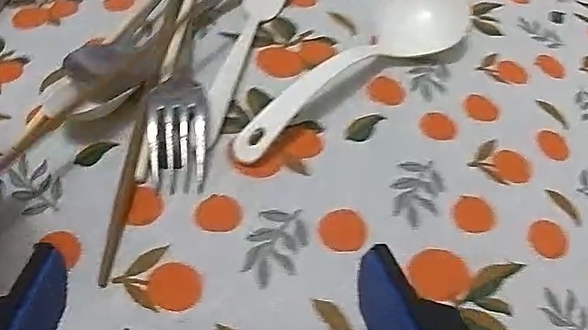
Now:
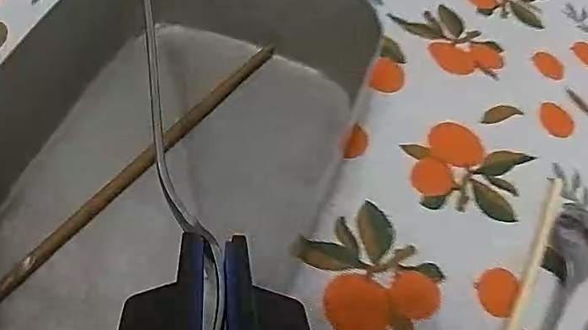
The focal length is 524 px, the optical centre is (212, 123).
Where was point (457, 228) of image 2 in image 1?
out of view
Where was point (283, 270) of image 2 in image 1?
out of view
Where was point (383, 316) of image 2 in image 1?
[42, 19]
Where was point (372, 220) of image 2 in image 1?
out of view
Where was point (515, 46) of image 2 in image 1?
out of view
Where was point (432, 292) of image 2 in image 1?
[73, 7]
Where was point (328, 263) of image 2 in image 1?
[19, 6]
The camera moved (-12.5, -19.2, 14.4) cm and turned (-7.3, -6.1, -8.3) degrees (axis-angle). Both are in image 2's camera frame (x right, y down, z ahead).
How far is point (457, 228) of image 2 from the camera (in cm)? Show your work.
Same point in image 1: out of view, so can't triangulate
Depth: about 19.4 cm
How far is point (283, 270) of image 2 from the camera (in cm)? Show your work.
Same point in image 1: out of view, so can't triangulate
Depth: about 18.4 cm
